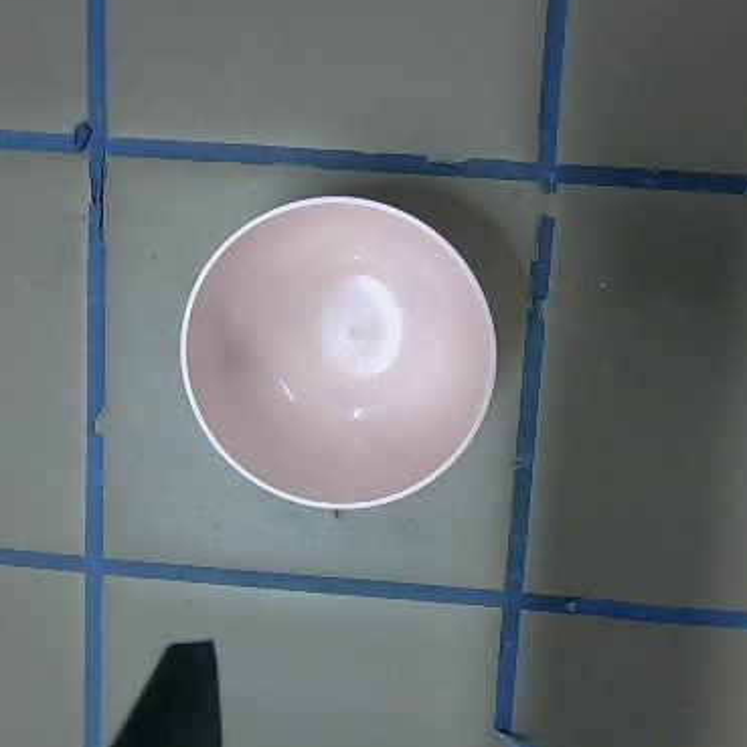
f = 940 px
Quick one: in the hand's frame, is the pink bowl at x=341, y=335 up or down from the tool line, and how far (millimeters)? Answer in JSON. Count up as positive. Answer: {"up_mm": 17}
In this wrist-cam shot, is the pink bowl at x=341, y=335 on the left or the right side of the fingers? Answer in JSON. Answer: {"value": "left"}
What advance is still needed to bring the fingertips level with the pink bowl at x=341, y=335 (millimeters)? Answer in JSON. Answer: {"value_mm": 346}
